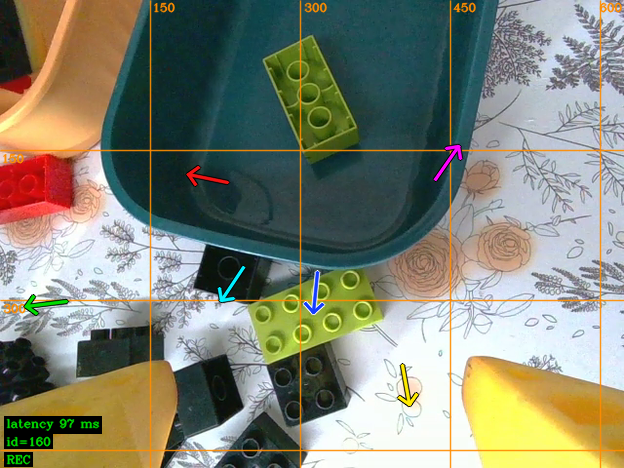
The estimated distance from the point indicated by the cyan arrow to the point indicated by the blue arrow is 0.06 m.
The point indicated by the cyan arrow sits 0.22 m from the camera.
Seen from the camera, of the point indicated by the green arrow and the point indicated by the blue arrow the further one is the point indicated by the green arrow.
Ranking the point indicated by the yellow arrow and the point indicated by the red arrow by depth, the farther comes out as the point indicated by the red arrow.
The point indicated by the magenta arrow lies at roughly 0.15 m from the camera.
